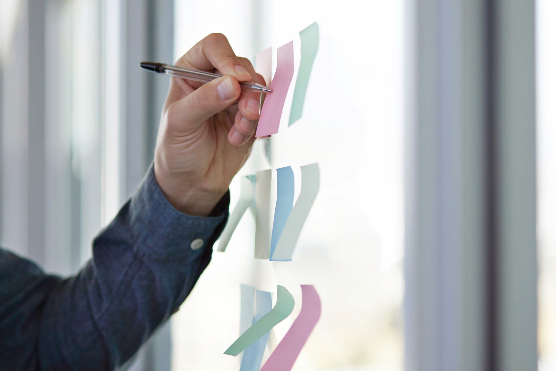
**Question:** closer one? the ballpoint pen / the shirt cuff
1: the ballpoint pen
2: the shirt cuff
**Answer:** 1

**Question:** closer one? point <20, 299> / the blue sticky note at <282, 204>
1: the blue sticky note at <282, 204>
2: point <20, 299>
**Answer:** 1

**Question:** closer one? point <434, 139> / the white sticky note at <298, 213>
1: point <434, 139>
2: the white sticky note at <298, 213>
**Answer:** 2

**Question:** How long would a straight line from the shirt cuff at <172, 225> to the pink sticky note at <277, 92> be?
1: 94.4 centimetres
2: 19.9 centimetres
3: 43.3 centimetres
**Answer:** 2

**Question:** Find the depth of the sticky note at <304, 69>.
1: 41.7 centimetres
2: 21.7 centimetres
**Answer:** 1

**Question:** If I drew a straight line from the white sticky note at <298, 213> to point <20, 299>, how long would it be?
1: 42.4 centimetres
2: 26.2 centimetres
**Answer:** 1

